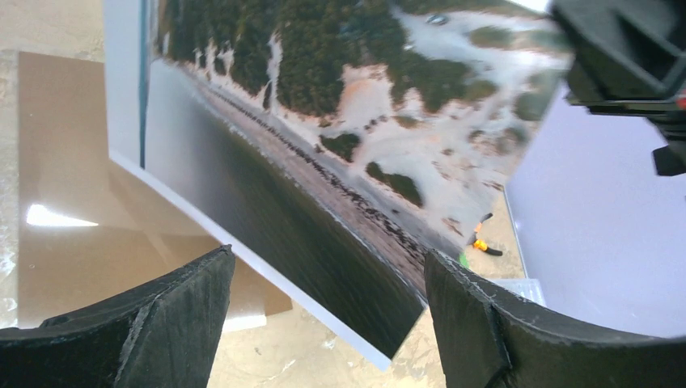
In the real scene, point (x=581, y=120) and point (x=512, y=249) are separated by 0.360 metres, point to point.
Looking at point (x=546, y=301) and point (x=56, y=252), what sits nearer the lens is point (x=56, y=252).
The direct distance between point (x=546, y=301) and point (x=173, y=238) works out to 0.855 metres.
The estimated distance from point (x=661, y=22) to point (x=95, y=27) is 0.659 metres.
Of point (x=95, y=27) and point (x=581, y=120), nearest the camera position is point (x=95, y=27).
